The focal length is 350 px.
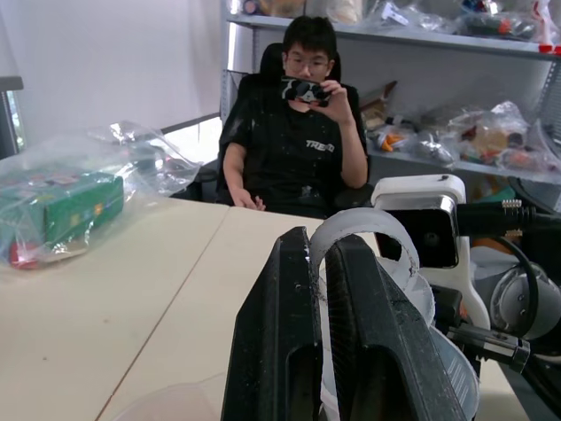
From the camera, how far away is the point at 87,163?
0.578m

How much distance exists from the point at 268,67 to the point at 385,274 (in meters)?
1.085

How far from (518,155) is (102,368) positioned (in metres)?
1.658

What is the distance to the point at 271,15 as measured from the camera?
1.501m

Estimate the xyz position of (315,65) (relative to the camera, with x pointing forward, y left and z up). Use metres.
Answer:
(0.984, -0.098, 0.410)

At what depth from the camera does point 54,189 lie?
1.576 feet

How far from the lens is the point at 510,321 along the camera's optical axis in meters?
0.254

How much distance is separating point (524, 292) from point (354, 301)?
10.05 inches

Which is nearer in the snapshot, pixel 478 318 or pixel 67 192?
pixel 478 318

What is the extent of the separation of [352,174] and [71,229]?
0.758 meters

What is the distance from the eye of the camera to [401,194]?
0.583 feet

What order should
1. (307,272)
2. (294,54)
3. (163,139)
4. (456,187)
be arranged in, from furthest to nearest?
(294,54) → (163,139) → (456,187) → (307,272)

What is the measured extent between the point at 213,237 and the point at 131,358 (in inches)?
10.12

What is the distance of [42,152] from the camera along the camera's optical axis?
561 millimetres

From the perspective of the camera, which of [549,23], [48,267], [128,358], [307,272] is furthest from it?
[549,23]

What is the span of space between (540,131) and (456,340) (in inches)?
66.42

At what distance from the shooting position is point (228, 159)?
106.8cm

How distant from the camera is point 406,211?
0.173 m

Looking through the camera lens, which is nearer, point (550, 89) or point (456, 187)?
point (456, 187)

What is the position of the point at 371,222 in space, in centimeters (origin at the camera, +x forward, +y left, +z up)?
(8.9, -2.3, -0.3)

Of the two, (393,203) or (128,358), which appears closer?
(393,203)

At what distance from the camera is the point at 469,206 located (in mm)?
171

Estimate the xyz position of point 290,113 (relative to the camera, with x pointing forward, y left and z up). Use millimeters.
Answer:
(1067, -30, 294)
